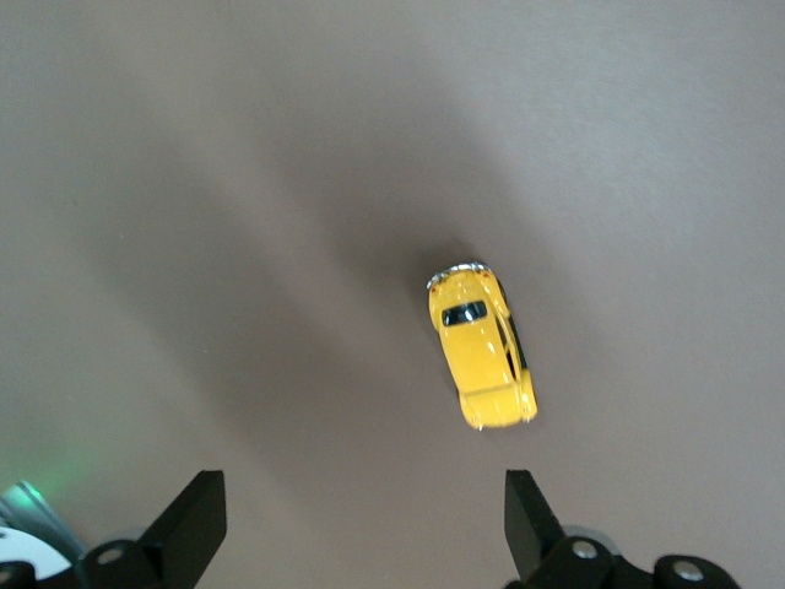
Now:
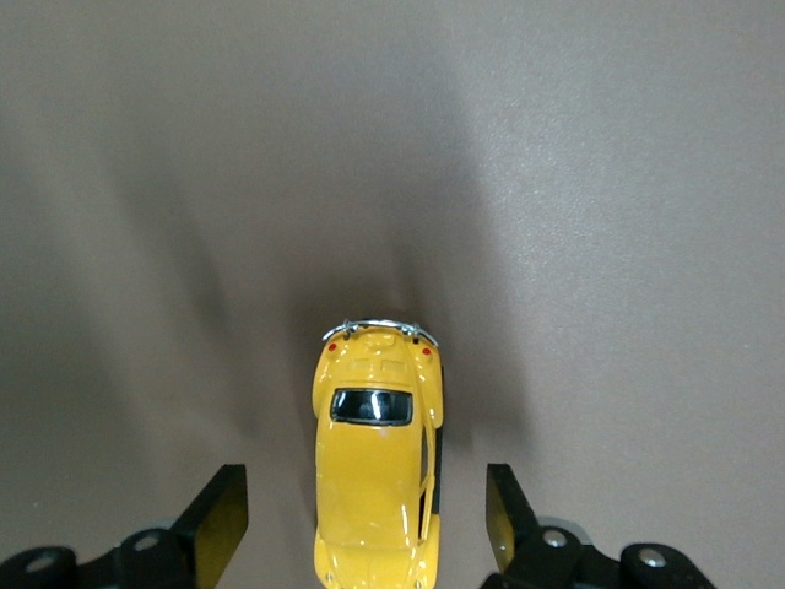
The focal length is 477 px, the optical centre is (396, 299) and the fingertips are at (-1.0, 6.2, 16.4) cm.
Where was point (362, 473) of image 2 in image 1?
[470, 351]
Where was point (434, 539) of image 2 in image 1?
[527, 380]
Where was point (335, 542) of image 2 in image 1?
[468, 393]
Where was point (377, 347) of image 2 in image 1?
[458, 282]
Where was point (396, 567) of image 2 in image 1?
[508, 400]
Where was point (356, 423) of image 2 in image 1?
[458, 325]
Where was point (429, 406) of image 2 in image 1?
[496, 305]
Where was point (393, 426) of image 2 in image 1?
[478, 321]
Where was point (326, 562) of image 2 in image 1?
[469, 409]
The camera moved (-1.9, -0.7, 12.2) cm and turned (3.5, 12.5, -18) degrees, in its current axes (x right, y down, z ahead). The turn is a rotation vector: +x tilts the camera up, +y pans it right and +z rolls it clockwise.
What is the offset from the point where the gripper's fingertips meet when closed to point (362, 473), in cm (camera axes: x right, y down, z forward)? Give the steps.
Match in image 1: (470, 351)
Lens distortion: small
Corrected for the turn = (470, 351) rotated by (-3.5, -12.5, 18) degrees = (343, 384)
Disparity in y = 384 - 473 = -89 px
Pixels from centre = 384 - 299 = 85 px
Depth = (focal length · move down - pixels from centre · move ahead) / disparity = (477 · (-0.7) - 85 · 12.2) / (-89) = (-333.9 - 1037) / (-89) = -1370.9 / (-89) = 15.4 cm
Right of the camera = (x - centre x) · depth / focal length = (362 - 396) · 15.4 / 477 = -1.1 cm
Down from the camera = (y - centre y) · depth / focal length = (473 - 299) · 15.4 / 477 = 5.6 cm
Offset = (right, down, depth) - fingertips = (-1.1, 5.6, 15.4) - (-1.0, 6.2, 16.4) = (-0.1, -0.6, -1.0) cm
Is that point where the fingertips would close? yes
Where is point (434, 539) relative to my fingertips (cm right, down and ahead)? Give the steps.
Match in image 1: (527, 380)
Lens distortion: small
Corrected for the turn = (527, 380) rotated by (-3.5, -12.5, 18) degrees = (387, 427)
Disparity in y = 427 - 539 = -112 px
Pixels from centre = 427 - 299 = 128 px
Depth = (focal length · move down - pixels from centre · move ahead) / disparity = (477 · (-0.7) - 128 · 12.2) / (-112) = (-333.9 - 1561.6) / (-112) = -1895.5 / (-112) = 16.9 cm
Right of the camera = (x - centre x) · depth / focal length = (434 - 396) · 16.9 / 477 = 1.3 cm
Down from the camera = (y - centre y) · depth / focal length = (539 - 299) · 16.9 / 477 = 8.5 cm
Offset = (right, down, depth) - fingertips = (1.3, 8.5, 16.9) - (-1.0, 6.2, 16.4) = (2.3, 2.3, 0.5) cm
Is that point where the fingertips would close? no
